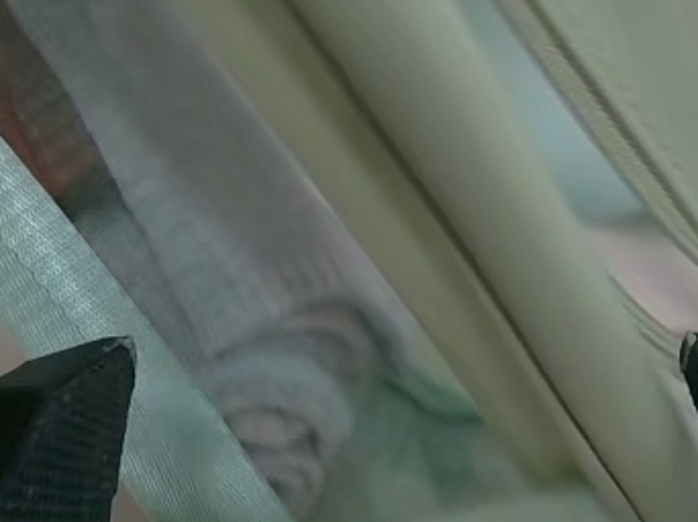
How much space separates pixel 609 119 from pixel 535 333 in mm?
36

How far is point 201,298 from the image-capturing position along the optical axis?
0.157 meters

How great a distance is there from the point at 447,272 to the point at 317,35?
0.098 ft

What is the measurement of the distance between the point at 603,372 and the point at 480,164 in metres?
0.028

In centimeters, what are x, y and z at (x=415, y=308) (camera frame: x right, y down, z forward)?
(0.8, 0.6, 9.9)

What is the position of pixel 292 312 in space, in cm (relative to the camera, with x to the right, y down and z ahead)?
(-1.2, 1.1, 16.5)

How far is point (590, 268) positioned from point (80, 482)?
60 millimetres

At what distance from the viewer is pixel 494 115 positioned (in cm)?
8.5

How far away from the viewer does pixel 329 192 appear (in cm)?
9.6

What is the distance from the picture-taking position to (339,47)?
0.085m

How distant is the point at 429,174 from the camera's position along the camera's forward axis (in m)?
0.086

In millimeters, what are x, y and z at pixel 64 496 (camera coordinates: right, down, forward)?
(-28, 23, 77)

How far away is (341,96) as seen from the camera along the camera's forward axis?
8.9 centimetres

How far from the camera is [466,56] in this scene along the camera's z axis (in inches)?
3.34

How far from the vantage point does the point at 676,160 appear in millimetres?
114

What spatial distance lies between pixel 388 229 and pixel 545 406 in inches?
1.08

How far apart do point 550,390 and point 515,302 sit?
0.038 feet

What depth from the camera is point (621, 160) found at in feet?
0.365
